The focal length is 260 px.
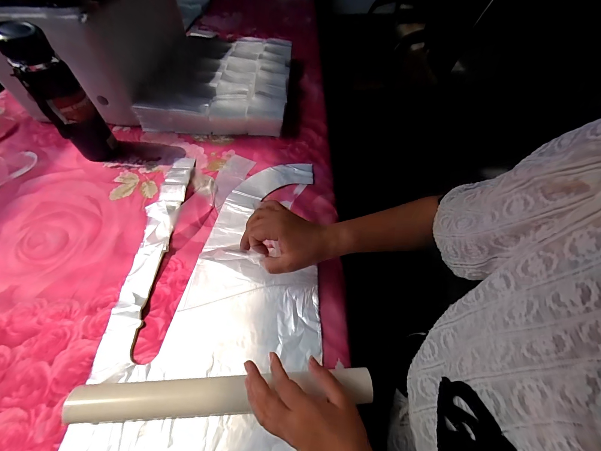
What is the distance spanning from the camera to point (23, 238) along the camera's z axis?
0.446m

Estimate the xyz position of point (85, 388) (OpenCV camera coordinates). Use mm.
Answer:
(-260, 197, 309)

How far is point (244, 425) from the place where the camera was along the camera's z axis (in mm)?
317

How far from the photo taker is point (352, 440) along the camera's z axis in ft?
0.827

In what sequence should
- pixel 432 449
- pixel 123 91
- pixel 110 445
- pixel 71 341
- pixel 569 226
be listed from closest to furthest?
pixel 569 226 < pixel 432 449 < pixel 110 445 < pixel 71 341 < pixel 123 91

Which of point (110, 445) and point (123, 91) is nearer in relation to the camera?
point (110, 445)

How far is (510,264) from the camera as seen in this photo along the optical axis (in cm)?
22.8

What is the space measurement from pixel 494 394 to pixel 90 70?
79.8 centimetres

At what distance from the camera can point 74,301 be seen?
39.3 centimetres

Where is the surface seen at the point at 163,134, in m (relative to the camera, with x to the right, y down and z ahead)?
(-0.333, -0.222, 0.621)

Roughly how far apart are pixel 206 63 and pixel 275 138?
29.5cm

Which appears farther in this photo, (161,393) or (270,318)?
(270,318)

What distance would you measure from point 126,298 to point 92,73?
473mm

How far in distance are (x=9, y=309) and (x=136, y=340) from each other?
0.201 metres

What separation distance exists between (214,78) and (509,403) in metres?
0.787

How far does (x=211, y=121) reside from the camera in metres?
0.598

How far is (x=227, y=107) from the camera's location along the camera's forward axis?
598 millimetres

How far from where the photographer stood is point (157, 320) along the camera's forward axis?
385mm

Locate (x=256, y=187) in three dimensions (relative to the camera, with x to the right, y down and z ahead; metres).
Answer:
(-0.094, -0.080, 0.540)

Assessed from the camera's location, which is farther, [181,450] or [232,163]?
[232,163]

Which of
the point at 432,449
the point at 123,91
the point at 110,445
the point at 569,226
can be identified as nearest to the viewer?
the point at 569,226

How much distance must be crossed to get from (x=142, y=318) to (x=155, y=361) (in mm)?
68

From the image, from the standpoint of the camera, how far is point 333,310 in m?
0.400
